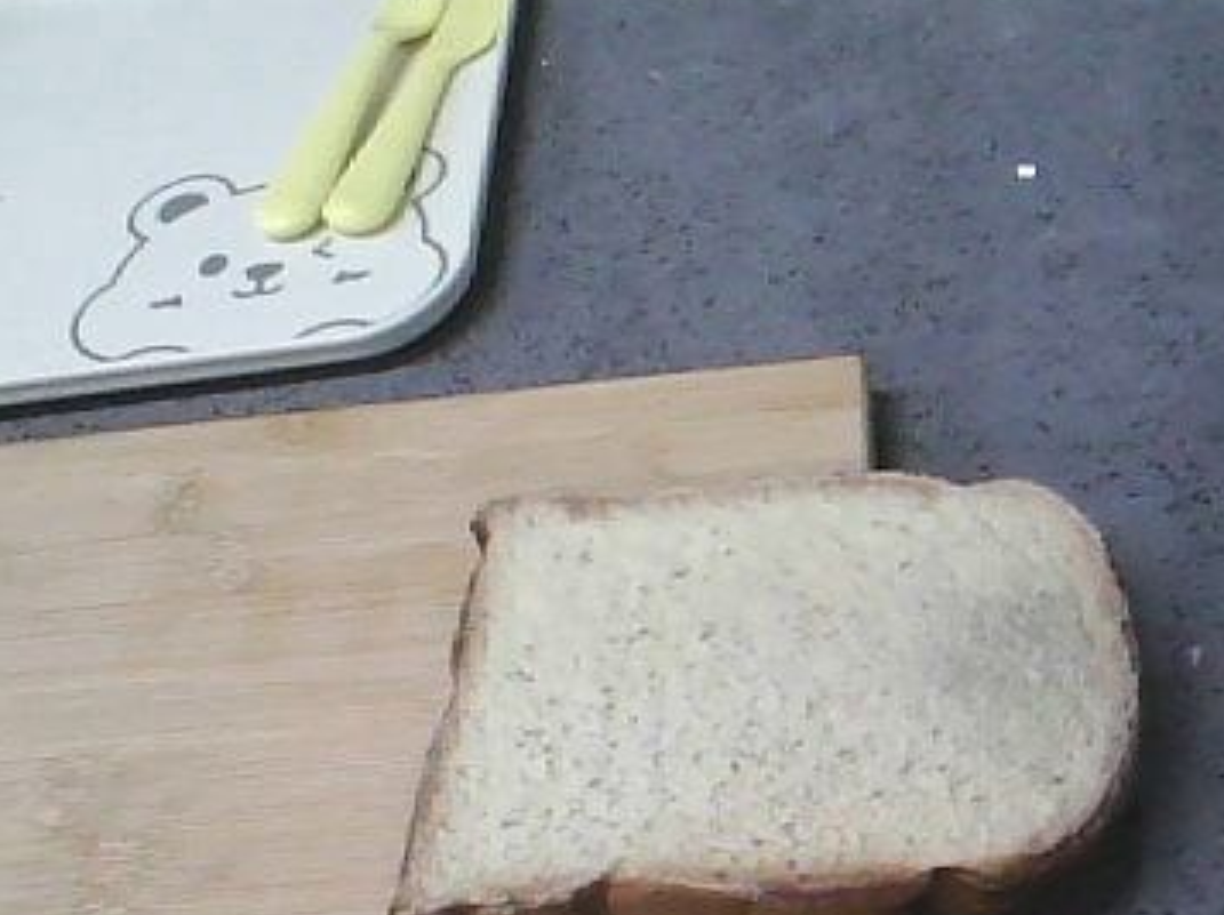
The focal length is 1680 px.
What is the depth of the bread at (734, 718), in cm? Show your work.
Actual size ≈ 13.6 cm
Endpoints: (434, 733), (1139, 698)
Apparent size = √((1139 − 434)² + (733 − 698)²) = 706 px
Depth = focal length × actual size / apparent size = 1680 × 13.6 / 706 = 32.4 cm
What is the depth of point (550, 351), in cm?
46.5
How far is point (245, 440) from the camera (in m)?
0.43
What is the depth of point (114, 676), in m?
0.39
